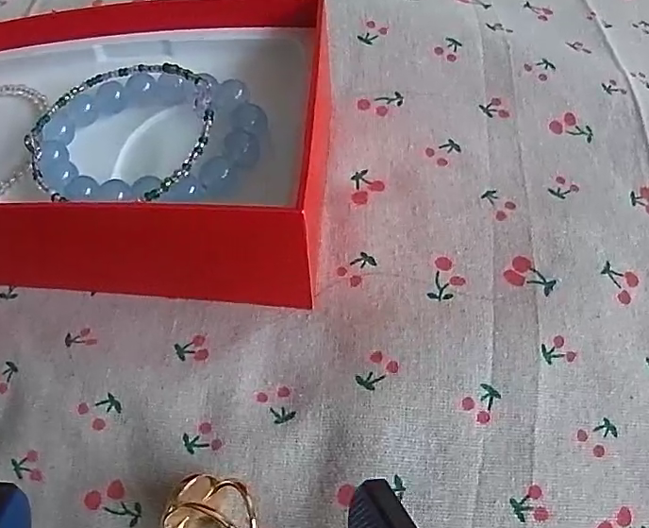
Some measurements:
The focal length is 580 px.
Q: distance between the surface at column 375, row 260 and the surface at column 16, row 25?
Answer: About 6.5 inches.
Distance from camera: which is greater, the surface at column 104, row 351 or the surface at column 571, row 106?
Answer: The surface at column 571, row 106.
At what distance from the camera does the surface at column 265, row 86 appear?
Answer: Roughly 7.4 inches.
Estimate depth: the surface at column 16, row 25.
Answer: Maybe 7.6 inches.
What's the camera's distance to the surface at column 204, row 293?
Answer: 7.3 inches.
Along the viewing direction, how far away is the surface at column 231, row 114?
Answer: Looks like 7.1 inches.
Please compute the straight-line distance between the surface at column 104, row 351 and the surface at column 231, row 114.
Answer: Roughly 3.5 inches.
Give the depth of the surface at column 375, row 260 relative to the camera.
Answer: Estimated at 7.7 inches.
